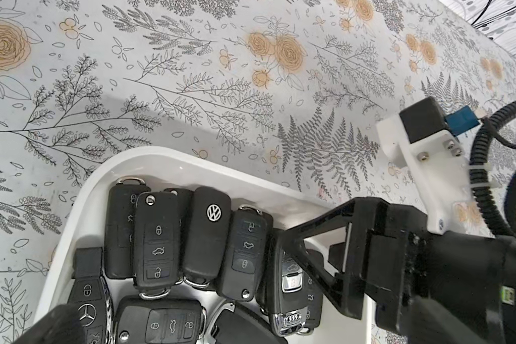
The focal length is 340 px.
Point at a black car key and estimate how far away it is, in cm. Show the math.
Location: (164, 324)
Edge pixels: (115, 322), (204, 327)
Span in pixels = sqrt((204 - 115)^2 + (327 - 322)^2) = 89 px
Real span: about 6.8 cm
Distance from the camera = focal length * real span / span in pixels = 340 * 6.8 / 89 = 26.0 cm
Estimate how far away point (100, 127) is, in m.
0.28
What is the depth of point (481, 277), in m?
0.18
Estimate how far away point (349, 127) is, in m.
0.42
